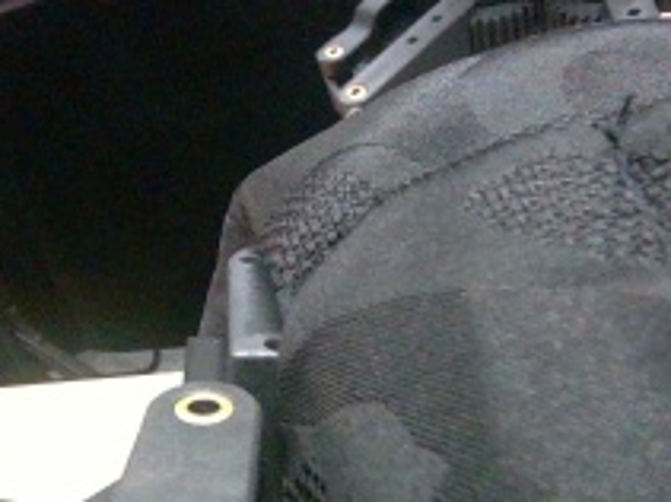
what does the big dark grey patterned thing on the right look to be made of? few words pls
Woven or textured fabric
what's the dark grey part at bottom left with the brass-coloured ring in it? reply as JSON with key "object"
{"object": "gripper linkage or finger joint"}
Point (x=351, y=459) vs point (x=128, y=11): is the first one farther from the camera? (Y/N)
N.
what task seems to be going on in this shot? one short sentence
A gripper seems to be handling or reaching for a large, dark patterned fabric item.
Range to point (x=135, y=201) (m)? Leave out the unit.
1.39
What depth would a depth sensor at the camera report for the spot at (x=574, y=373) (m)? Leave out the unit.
0.07
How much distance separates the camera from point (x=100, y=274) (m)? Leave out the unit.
1.49
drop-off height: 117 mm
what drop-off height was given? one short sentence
The drop-off height is 117 mm.
